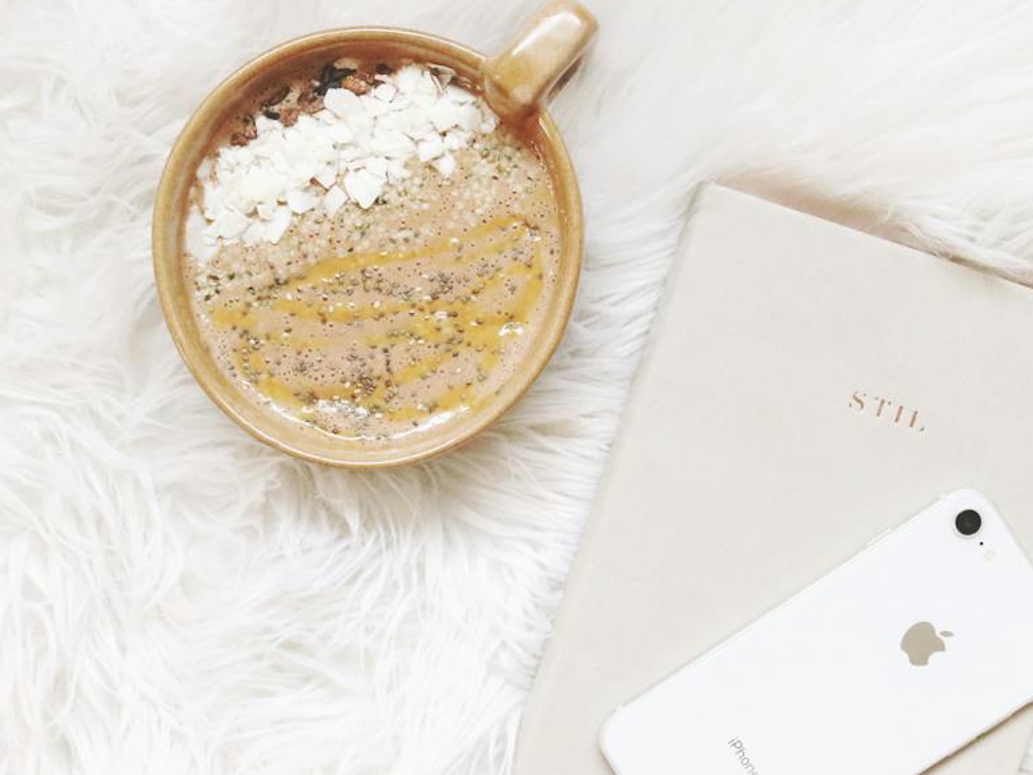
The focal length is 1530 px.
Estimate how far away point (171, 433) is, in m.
0.469
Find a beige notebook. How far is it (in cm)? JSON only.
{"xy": [780, 501], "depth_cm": 46.5}
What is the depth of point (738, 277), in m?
0.458
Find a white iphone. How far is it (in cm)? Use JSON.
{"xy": [841, 697], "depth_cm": 47.1}
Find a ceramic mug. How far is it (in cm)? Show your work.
Position in the image: (514, 108)
Opposite edges: (220, 406), (569, 1)
Span in the image = sqrt((569 - 220)**2 + (406 - 1)**2) = 535 px
Real span ~ 15.2 cm
Depth = focal length * real span / span in the image = 1530 * 15.2 / 535 = 43.5 cm
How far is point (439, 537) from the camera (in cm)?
47.5
